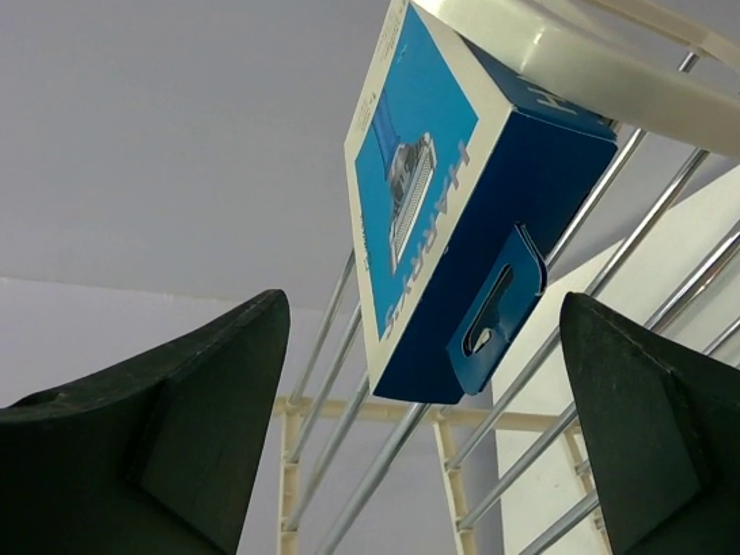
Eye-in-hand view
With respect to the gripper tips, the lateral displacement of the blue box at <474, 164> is 17 millimetres right.
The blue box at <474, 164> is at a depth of 153 millimetres.
